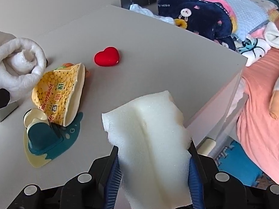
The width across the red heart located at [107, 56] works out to 47 millimeters.
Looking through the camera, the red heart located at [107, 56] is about 325 millimeters away.
